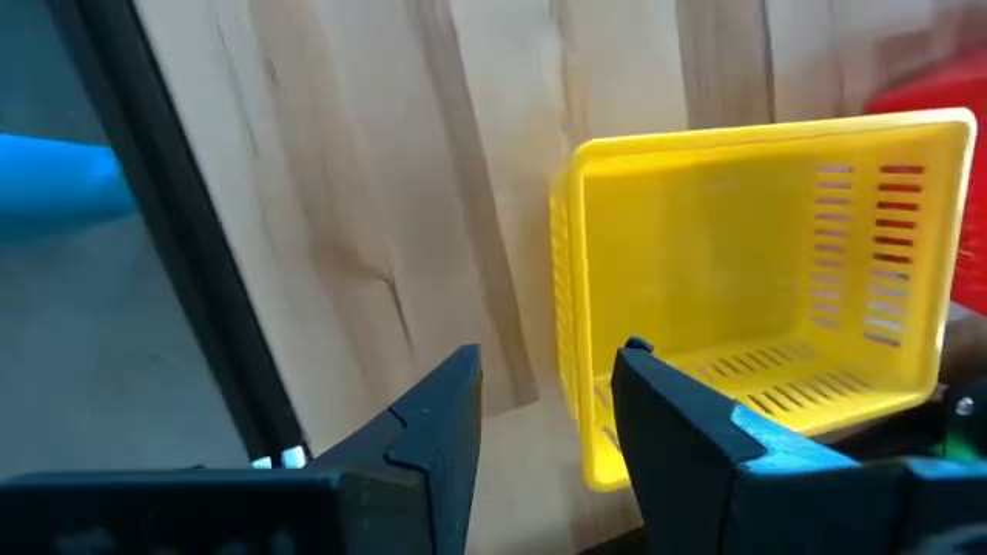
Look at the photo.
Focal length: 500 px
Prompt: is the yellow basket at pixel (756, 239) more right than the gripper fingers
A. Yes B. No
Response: A. Yes

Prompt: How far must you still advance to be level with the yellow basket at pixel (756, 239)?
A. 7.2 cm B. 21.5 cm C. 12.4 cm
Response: C. 12.4 cm

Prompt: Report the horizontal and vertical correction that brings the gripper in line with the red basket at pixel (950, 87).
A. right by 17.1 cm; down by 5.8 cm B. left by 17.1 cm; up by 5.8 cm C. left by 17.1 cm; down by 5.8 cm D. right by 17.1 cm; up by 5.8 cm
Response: D. right by 17.1 cm; up by 5.8 cm

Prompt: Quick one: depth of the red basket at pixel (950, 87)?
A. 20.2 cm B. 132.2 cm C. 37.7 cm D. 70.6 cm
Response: A. 20.2 cm

